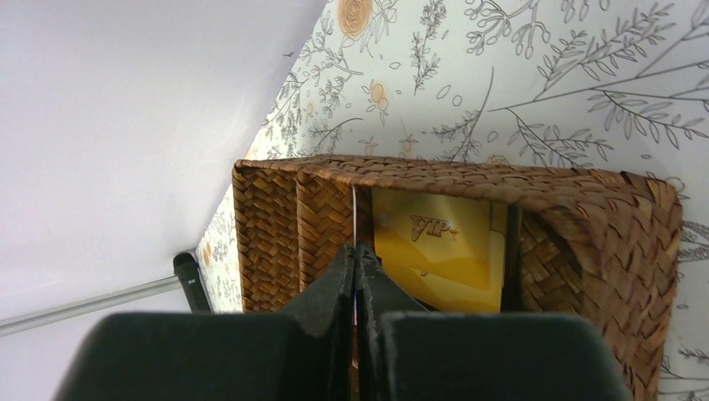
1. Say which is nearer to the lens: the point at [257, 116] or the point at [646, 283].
That would be the point at [646, 283].
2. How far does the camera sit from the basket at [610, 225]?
Close to 4 inches.
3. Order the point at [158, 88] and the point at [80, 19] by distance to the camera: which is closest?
The point at [80, 19], it seems.
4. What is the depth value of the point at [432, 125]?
9 inches from the camera.
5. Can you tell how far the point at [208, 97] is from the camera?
Around 14 inches.
